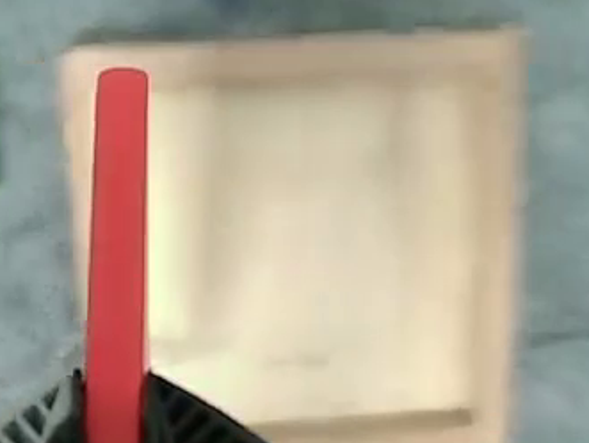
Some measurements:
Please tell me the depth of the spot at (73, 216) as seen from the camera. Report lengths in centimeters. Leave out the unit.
20.6
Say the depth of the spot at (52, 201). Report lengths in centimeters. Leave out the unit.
20.6
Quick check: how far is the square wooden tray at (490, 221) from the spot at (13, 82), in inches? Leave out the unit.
5.1
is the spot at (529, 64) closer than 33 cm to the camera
yes
